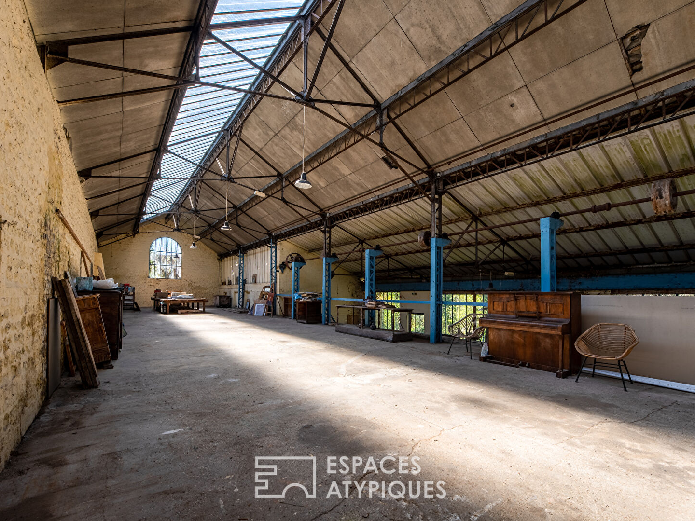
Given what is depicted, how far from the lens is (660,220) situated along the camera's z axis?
8115 millimetres

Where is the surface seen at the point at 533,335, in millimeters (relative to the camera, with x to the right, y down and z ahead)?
(3131, 1265, 5678)

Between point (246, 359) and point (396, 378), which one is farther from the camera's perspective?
point (246, 359)

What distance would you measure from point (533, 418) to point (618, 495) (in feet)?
4.20

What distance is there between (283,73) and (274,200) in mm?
7064

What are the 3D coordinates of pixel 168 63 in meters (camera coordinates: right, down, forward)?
(-2.94, -3.24, 5.59)

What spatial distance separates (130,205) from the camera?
15.2m

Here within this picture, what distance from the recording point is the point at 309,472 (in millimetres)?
2294

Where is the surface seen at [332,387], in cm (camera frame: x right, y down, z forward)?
(-19, 164, 438)

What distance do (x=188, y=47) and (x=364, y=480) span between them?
6504mm

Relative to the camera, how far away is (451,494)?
2.06m

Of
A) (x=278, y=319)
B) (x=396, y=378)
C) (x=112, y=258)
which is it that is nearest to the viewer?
(x=396, y=378)

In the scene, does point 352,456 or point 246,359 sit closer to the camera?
point 352,456

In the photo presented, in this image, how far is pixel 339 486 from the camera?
2.15 meters

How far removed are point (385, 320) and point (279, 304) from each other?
19.7 ft

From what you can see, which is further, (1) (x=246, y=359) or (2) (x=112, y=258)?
(2) (x=112, y=258)

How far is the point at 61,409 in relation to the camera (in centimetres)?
350

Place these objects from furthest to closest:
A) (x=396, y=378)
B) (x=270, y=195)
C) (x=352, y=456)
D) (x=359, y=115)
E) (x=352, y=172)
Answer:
(x=270, y=195) → (x=352, y=172) → (x=359, y=115) → (x=396, y=378) → (x=352, y=456)

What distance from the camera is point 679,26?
460 centimetres

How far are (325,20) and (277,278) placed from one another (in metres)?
13.5

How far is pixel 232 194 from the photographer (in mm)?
16137

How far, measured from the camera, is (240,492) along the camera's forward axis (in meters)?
2.06

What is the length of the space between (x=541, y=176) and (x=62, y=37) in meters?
8.76
